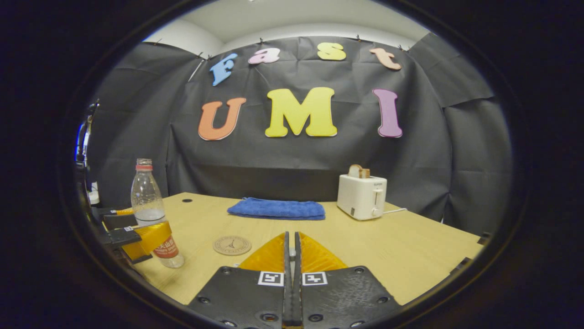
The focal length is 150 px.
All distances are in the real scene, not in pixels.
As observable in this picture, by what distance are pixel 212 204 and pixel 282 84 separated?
34.32 inches

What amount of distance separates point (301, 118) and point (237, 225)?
662 mm

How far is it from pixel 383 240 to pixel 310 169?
1.699 feet

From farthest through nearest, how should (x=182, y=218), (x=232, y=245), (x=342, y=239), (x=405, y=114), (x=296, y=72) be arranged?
(x=296, y=72) → (x=405, y=114) → (x=182, y=218) → (x=342, y=239) → (x=232, y=245)

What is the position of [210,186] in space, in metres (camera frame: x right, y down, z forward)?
(-0.503, 0.053, 0.846)

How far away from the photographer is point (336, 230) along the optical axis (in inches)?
16.14

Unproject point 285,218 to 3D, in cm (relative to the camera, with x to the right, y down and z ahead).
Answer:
(-1.7, 15.5, 51.2)

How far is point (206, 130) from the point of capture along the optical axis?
2.735 ft

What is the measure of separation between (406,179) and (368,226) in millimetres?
489

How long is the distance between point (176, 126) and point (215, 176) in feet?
1.83

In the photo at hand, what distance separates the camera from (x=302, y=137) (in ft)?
2.48

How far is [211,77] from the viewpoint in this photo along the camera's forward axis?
31.89 inches

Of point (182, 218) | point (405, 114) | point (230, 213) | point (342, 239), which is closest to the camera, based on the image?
point (342, 239)

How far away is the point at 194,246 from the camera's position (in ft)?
0.86

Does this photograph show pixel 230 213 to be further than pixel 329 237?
Yes

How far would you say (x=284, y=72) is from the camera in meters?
0.76

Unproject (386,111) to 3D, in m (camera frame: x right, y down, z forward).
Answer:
(0.536, -0.430, 0.636)

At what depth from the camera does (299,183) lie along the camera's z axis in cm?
77.0

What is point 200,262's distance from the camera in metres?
0.21

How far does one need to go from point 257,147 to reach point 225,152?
8.06 inches

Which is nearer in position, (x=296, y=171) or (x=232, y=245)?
(x=232, y=245)

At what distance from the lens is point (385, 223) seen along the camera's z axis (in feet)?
1.40

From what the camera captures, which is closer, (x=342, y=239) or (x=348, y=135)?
(x=342, y=239)
